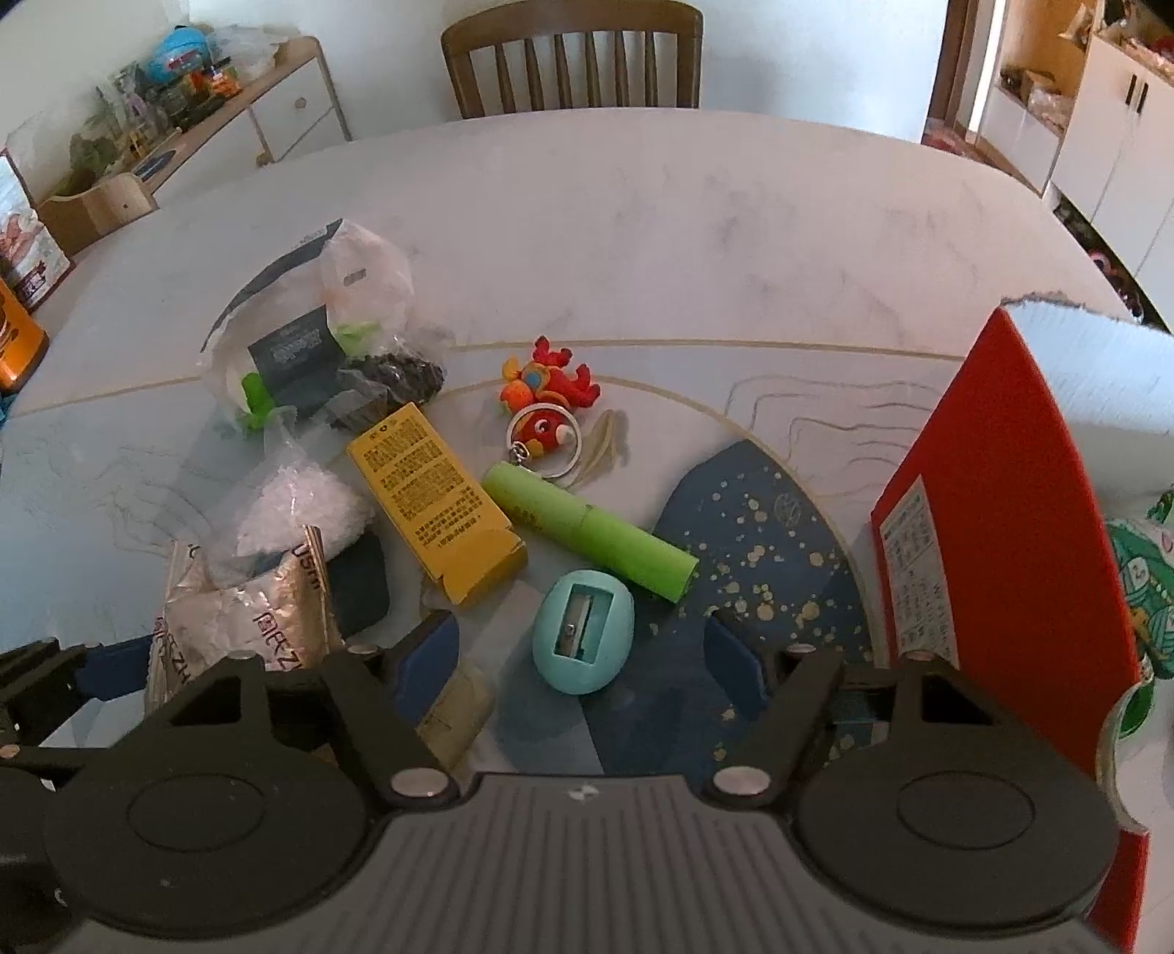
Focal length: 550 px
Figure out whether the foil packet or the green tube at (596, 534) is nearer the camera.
foil packet
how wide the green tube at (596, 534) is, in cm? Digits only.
1.6
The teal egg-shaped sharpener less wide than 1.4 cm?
No.
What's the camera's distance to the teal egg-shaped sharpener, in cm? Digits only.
16.3
